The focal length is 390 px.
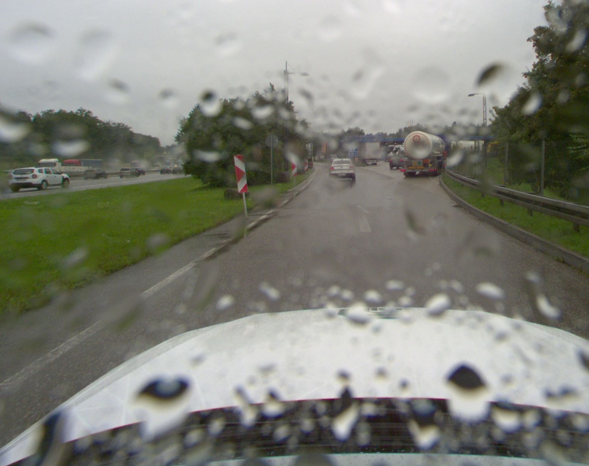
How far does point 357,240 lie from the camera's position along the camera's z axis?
24.4 ft

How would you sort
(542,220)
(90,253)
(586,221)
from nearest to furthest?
(586,221) < (90,253) < (542,220)

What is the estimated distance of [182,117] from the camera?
23.3 metres

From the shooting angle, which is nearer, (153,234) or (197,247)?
(153,234)

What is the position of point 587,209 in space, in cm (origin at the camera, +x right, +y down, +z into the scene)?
(432, -28, 519)

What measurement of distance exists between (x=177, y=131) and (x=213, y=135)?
2729mm

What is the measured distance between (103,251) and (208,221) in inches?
127

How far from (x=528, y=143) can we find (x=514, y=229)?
29.2ft

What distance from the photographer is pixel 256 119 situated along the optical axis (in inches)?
934

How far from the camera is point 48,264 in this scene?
636 cm

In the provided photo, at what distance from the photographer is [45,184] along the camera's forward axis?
29.7 meters

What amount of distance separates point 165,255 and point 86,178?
204ft

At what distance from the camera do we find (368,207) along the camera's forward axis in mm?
12133

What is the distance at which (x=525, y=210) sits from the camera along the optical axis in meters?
8.86

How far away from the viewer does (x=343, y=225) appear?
908cm

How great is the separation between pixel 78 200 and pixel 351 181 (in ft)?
46.4

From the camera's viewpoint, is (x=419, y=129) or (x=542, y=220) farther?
(x=419, y=129)

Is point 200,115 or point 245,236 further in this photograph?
point 200,115

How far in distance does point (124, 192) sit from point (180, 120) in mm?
6084

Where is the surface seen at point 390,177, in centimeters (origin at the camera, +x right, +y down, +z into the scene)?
(690, -380, 2726)

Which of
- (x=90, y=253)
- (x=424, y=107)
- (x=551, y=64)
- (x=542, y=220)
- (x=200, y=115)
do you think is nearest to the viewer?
(x=90, y=253)

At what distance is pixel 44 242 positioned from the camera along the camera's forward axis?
7.77m

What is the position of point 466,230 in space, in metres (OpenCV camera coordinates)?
(3.59, -0.02, 7.83)
